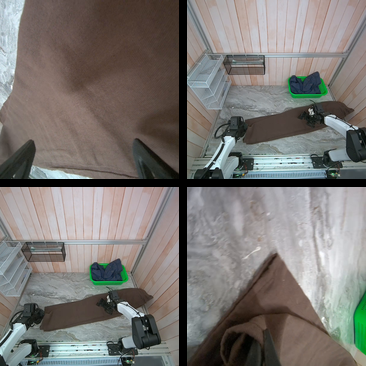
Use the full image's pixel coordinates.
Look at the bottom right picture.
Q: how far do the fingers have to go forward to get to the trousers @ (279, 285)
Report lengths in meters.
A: 0.077 m
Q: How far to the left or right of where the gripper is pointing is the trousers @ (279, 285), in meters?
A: right 0.028 m
